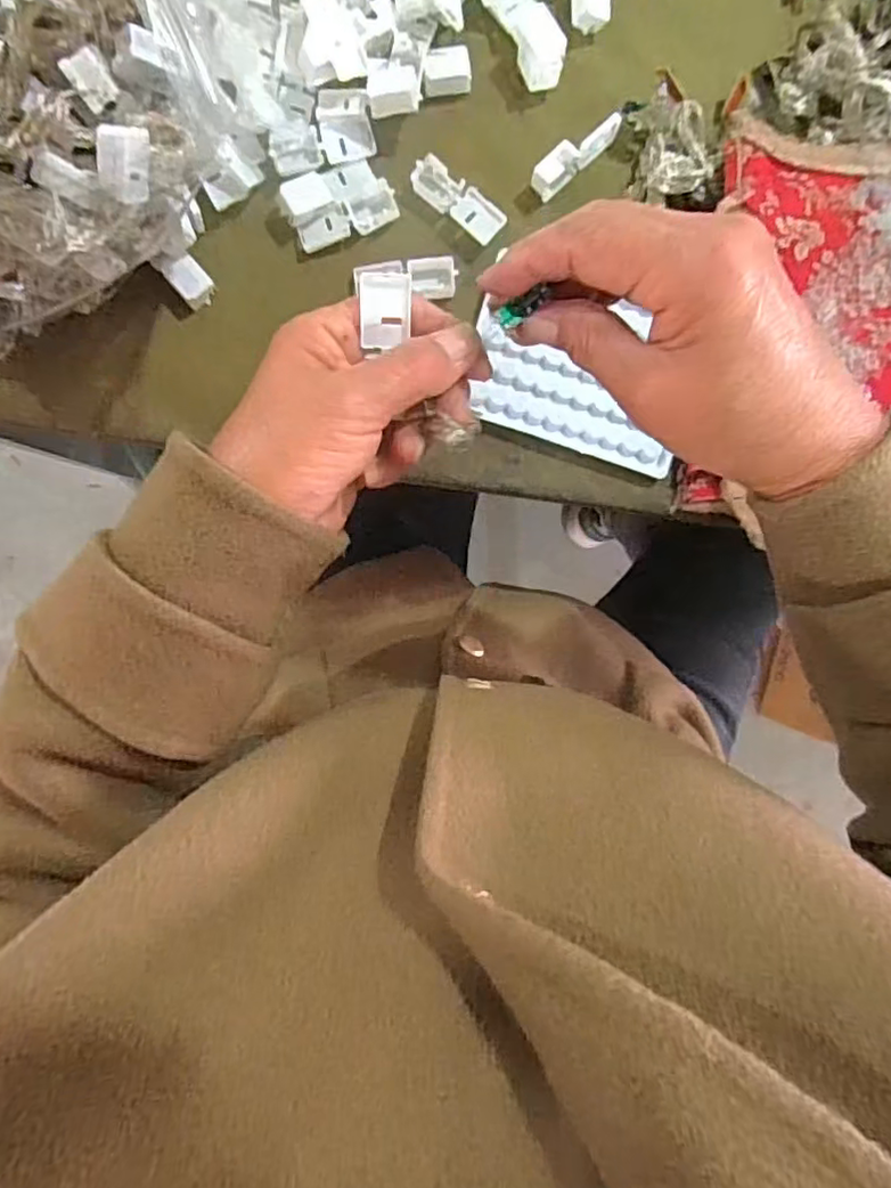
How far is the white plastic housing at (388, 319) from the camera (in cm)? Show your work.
Opposite edges: (381, 272), (381, 354)
Physical size ≈ 3.2 cm
Apparent size = 354 - 272 = 82 px
Focal length ≈ 680 px
Depth = focal length × physical size / apparent size = 680 × 3.2 / 82 = 26.5 cm
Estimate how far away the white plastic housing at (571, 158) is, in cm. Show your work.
Opposite edges: (532, 191), (620, 112)
Physical size ≈ 6.5 cm
Apparent size = √((620 - 532)² + (191 - 112)²) = 118 px
Depth = focal length × physical size / apparent size = 680 × 6.5 / 118 = 37.5 cm
